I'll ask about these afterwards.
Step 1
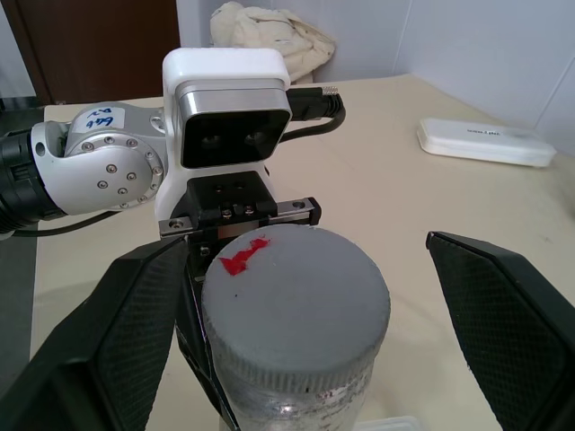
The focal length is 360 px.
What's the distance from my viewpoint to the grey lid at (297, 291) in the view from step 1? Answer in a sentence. That's 3.6 inches.
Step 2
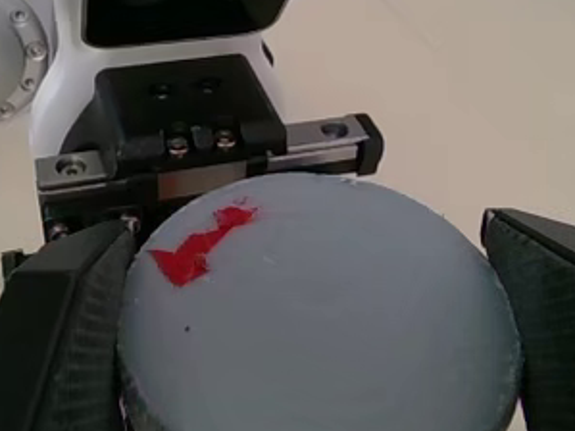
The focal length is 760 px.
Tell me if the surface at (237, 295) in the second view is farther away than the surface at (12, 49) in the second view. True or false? False.
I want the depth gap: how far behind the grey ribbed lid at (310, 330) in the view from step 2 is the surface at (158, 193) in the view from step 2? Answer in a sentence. I'd say 2.8 inches.
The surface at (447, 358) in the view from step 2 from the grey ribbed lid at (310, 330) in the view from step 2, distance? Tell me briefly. Estimated: 0.6 inches.
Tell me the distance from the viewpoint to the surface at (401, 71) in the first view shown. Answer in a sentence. The camera is 34.6 inches from the surface at (401, 71) in the first view shown.
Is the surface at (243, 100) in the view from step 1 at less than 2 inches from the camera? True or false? False.
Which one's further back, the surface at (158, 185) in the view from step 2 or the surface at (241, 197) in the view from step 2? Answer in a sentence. The surface at (158, 185) in the view from step 2 sits farther back.
